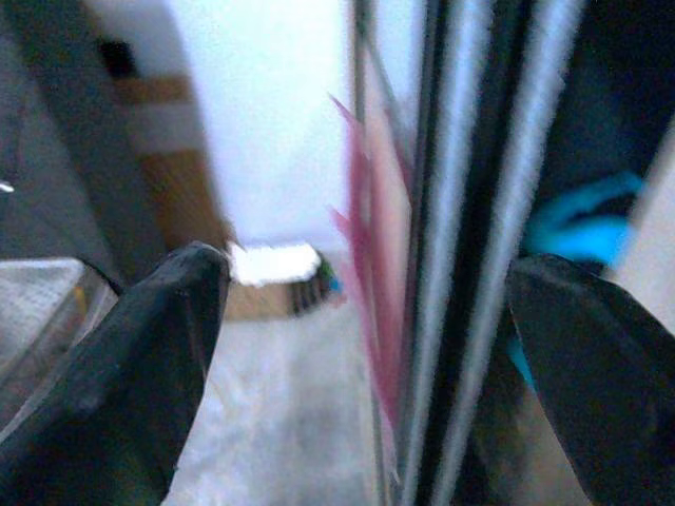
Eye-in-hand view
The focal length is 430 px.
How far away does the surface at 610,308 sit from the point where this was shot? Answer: About 7.0 cm.
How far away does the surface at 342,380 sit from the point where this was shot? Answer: About 91.4 cm.
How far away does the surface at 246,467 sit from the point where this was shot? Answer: About 80.3 cm.
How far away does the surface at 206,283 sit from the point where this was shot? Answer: About 8.3 cm.
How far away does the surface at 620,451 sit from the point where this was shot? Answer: About 6.7 cm.
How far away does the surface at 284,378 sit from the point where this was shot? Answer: About 92.0 cm.
